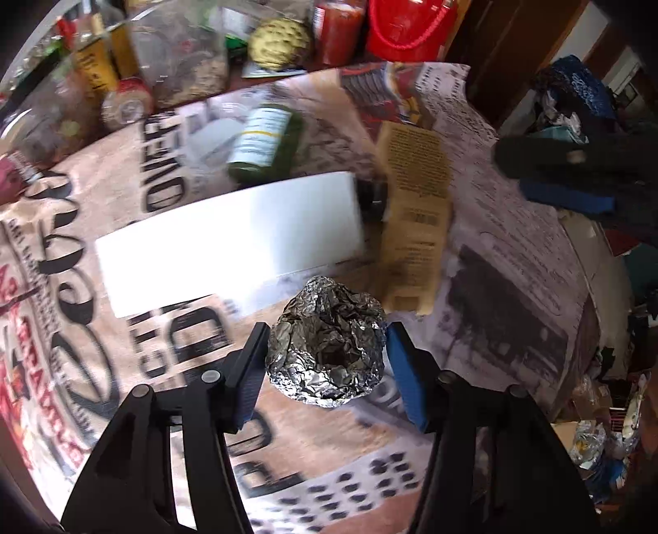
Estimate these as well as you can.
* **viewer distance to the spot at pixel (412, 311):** 15 centimeters
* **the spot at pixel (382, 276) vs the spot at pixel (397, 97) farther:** the spot at pixel (397, 97)
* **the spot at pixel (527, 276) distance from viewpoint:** 17 centimeters
